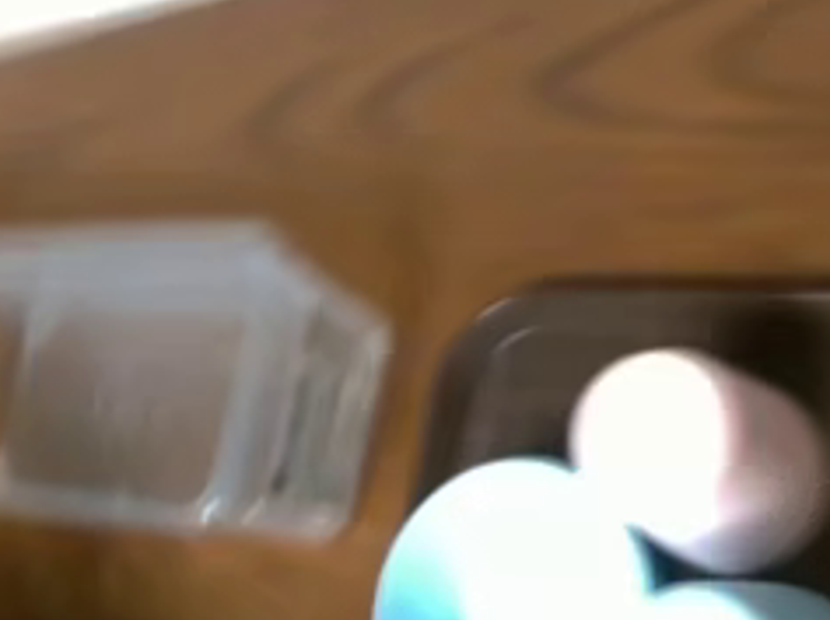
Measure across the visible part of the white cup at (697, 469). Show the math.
Real size ≈ 6.6 cm
Endpoints: (659, 546), (744, 376)
Size in the image = sqrt((744 - 659)^2 + (546 - 376)^2) = 190 px
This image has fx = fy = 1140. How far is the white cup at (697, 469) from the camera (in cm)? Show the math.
Distance = focal length * real size / size in the image = 1140 * 6.6 / 190 = 39.6 cm
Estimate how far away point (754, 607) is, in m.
0.353
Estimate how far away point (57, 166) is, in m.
0.751
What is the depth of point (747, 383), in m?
0.405
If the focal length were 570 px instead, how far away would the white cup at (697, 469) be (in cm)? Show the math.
Distance = focal length * real size / size in the image = 570 * 6.6 / 190 = 19.8 cm
